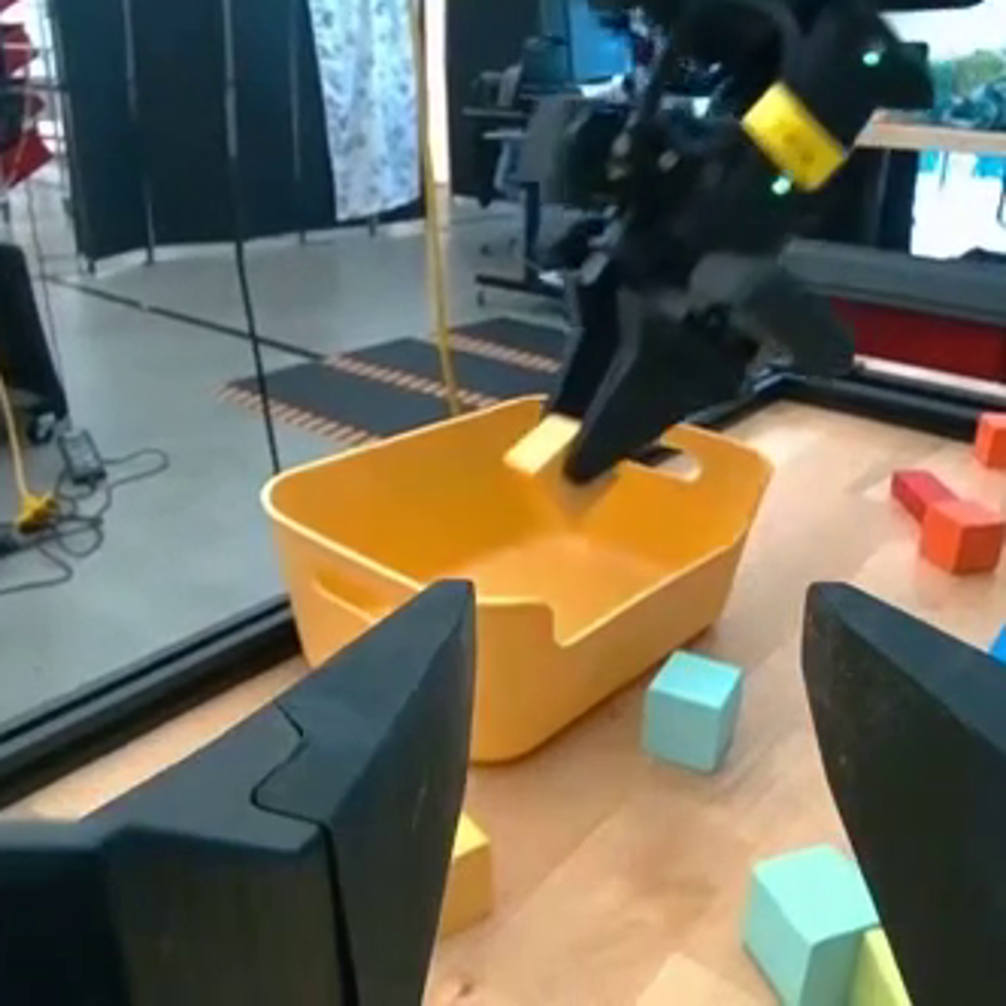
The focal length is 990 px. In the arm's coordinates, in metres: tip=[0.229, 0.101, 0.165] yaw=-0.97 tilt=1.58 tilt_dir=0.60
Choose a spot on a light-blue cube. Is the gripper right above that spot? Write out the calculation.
Light-blue cube: pixel (692, 716)
Where the gripper would land: below the picture
Gap right in the picture ≈ 0.049 m
Gap up in the picture ≈ 0.213 m
Picture right, in the arm's axes = (cos(yaw), sin(yaw)) = (cos(-0.97), sin(-0.97)) = (0.565, -0.825)
Picture up, in the arm's axes = (-sin(yaw), cos(yaw)) = (0.825, 0.565)
Move = gap right × picture right + gap up × picture up = 0.049 × (0.565, -0.825) + 0.213 × (0.825, 0.565) = (0.203, 0.080) m
Goal = tip + move = (0.229, 0.101) + (0.203, 0.080) = (0.432, 0.181) m
Length of the move = √(0.203² + 0.080²) = 0.218 m
Lined up (within 0.02 m)? 0.218 ≥ 0.02, so no
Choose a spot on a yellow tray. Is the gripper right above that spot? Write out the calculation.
Yellow tray: pixel (604, 580)
Where the gripper would land: below the picture
Gap right in the picture ≈ 0.025 m
Gap up in the picture ≈ 0.353 m
Picture right, in the arm's axes = (cos(yaw), sin(yaw)) = (cos(-0.97), sin(-0.97)) = (0.565, -0.825)
Picture up, in the arm's axes = (-sin(yaw), cos(yaw)) = (0.825, 0.565)
Move = gap right × picture right + gap up × picture up = 0.025 × (0.565, -0.825) + 0.353 × (0.825, 0.565) = (0.305, 0.179) m
Goal = tip + move = (0.229, 0.101) + (0.305, 0.179) = (0.534, 0.280) m
Length of the move = √(0.305² + 0.179²) = 0.354 m
Lined up (within 0.02 m)? 0.354 ≥ 0.02, so no
